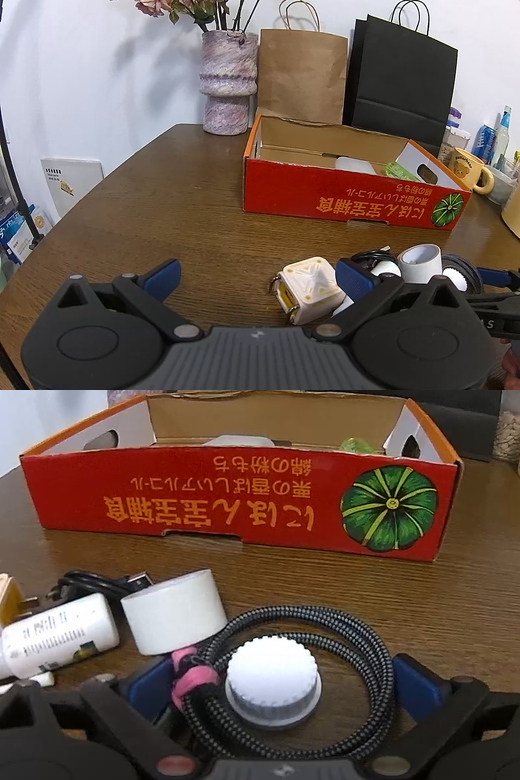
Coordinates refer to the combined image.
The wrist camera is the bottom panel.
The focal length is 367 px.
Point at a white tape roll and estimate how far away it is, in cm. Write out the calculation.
Position in the image: (176, 610)
Edge pixels: (164, 581), (186, 646)
Size in the image = √((186 − 164)² + (646 − 581)²) = 69 px
Real size ≈ 2.9 cm
Distance from the camera = focal length × real size ÷ size in the image = 367 × 2.9 ÷ 69 = 15.4 cm
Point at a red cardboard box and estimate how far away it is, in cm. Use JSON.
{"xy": [235, 502], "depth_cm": 22.8}
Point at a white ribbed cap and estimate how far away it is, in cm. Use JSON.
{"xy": [272, 684], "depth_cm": 12.4}
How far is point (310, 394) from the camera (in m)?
0.380
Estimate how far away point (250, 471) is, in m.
0.212
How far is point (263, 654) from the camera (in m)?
0.135
